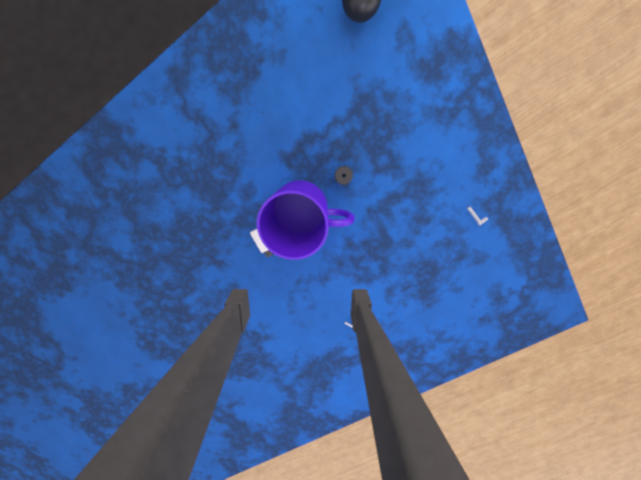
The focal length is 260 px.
What's the camera's distance to the gear (m)?
Answer: 0.382
Please identify which of the hex key and the mug is closest to the gripper fingertips.
Answer: mug
Left or right: which way must the jaws travel to line up with the gear?
Answer: right
Compute the x-y correction (gripper frame, no approach) needed to point the gripper at the surface at (449, 64). I need it in m. Count right and up as positive.
Answer: [+0.185, +0.185]
Is the plug at (259, 244) left or right of the robot hand?
Answer: left
Which way is the surface at (115, 234) from the fingertips, left or right, and how far (m)? Use signs: + is right.
Answer: -0.328
Looking at this frame, how far are the fingertips from the surface at (433, 245) (m)?
Answer: 0.343
